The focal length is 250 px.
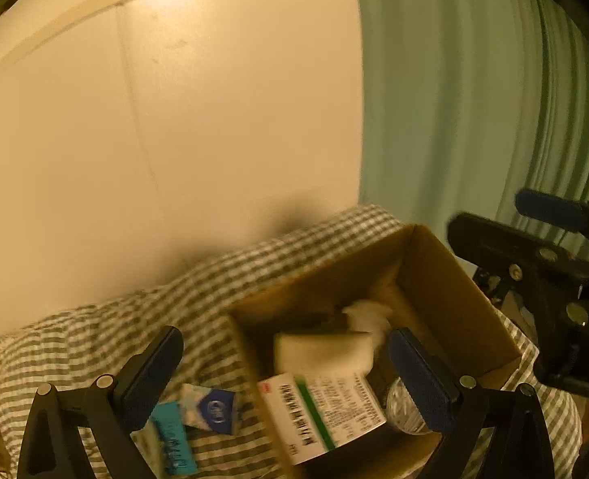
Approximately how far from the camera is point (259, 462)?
0.178 meters

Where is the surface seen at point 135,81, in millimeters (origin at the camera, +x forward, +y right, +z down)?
(202, -180, -187)

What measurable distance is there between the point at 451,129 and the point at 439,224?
33.2 cm

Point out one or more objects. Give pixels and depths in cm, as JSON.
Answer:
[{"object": "medicine carton", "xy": [324, 414], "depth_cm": 14.3}, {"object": "blue sachet", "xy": [212, 410], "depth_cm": 20.6}, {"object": "cardboard box", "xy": [454, 280], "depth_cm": 21.0}, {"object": "checked cloth", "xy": [104, 329], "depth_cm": 27.0}]

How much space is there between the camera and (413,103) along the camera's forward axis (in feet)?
1.466

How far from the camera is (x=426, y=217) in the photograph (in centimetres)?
71.1

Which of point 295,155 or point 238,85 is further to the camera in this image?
point 295,155

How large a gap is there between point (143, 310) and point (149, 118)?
255mm

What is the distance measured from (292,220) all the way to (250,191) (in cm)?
9.3

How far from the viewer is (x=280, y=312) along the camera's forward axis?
233 millimetres

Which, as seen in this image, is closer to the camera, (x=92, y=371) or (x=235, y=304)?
(x=235, y=304)

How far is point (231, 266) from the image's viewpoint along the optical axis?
1.075 ft

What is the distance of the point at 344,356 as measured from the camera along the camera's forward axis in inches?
6.68

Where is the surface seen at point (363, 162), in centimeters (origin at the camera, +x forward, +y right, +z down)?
(42.2, 12.4, -13.9)

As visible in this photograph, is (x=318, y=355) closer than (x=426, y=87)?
Yes

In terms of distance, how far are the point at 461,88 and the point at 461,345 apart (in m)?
0.617

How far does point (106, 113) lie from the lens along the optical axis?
0.204 m

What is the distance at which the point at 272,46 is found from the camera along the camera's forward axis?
24.8 cm
